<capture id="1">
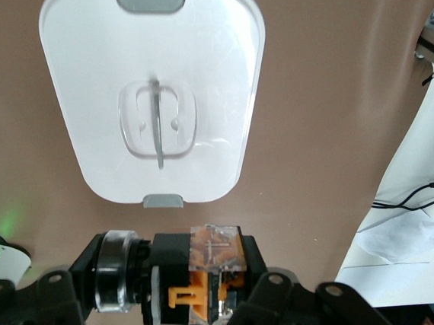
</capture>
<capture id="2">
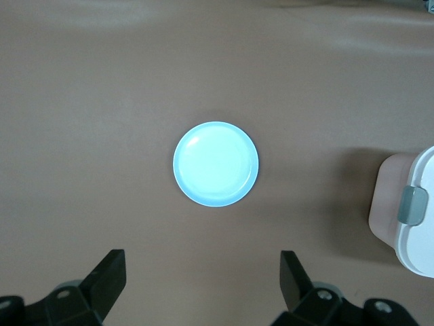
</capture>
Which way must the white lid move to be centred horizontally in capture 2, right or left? Left.
